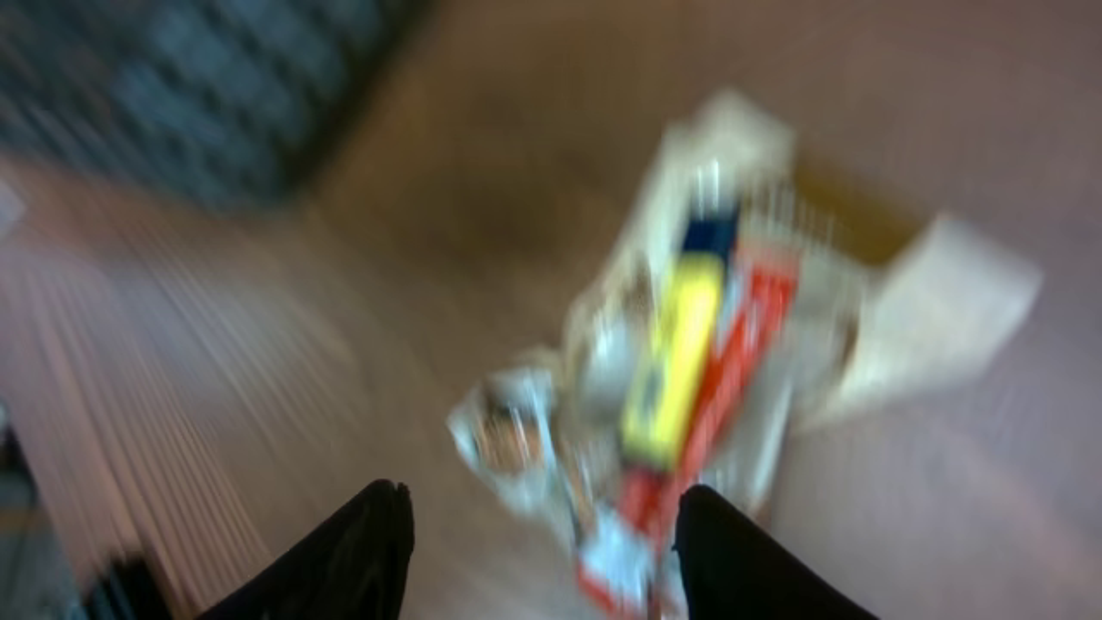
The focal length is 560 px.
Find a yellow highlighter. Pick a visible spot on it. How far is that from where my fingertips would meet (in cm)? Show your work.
Where the fingertips would meet: pixel (545, 512), depth ≈ 9.5 cm
Yellow highlighter: pixel (660, 403), depth ≈ 21.8 cm
Ahead = object depth − fingertip depth = 21.8 − 9.5 = 12.3 cm
Right of the fingertips ≈ 4.5 cm
Down from the fingertips ≈ 0.3 cm
Straight-line distance = √(ahead² + right² + down²) = √(12.3² + 4.5² + 0.3²) = 13.1 cm
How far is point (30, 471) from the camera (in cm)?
44.4
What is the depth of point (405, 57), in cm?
38.1
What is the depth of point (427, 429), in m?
0.311
